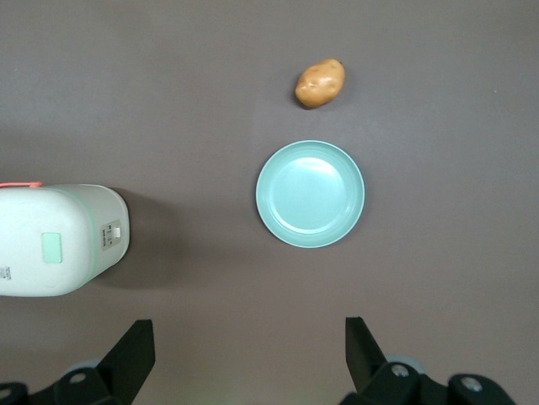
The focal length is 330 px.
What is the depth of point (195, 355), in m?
0.659
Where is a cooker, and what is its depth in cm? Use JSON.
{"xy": [60, 240], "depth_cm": 45.4}
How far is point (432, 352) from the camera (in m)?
0.646
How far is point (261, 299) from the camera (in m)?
0.643
